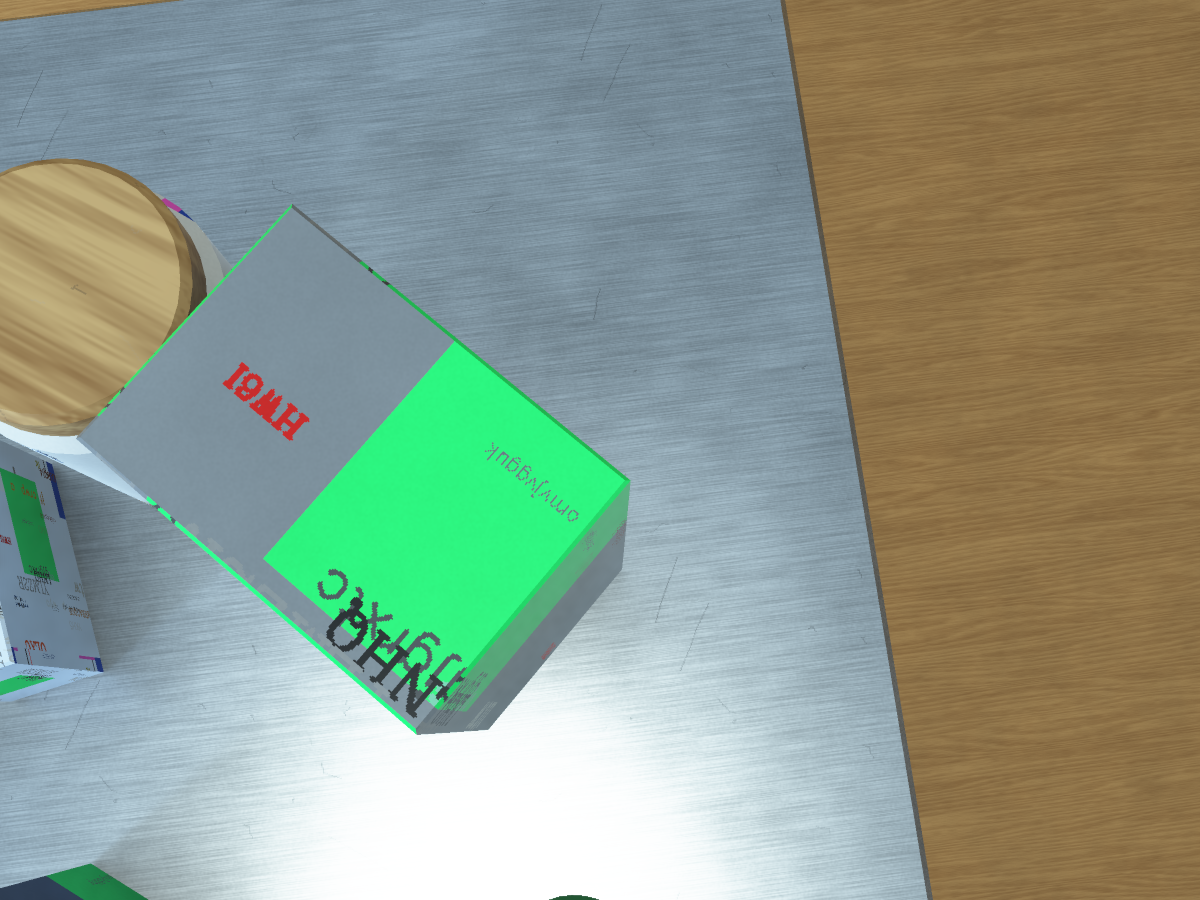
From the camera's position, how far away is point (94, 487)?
16.71 inches

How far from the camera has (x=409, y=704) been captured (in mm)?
255

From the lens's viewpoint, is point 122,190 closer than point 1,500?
Yes

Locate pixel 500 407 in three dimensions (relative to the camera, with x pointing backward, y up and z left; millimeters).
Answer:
(-266, 8, 19)

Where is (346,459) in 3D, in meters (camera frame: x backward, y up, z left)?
(-0.264, -0.002, 0.048)

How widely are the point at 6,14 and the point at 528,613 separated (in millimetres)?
1098

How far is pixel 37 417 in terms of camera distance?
0.943ft

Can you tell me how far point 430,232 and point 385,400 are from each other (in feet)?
0.60

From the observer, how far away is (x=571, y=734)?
0.41 metres

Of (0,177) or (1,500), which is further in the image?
(1,500)

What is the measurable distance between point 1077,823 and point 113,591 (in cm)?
83.7

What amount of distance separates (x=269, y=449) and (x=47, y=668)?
0.496 ft

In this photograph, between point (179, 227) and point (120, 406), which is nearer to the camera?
point (120, 406)

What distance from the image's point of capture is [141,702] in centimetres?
41.2

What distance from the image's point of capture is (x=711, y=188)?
0.44 meters

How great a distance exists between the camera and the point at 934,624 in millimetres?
1071

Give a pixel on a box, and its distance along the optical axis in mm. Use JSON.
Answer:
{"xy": [370, 480], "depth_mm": 264}

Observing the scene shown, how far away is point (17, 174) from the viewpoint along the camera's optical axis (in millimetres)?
297
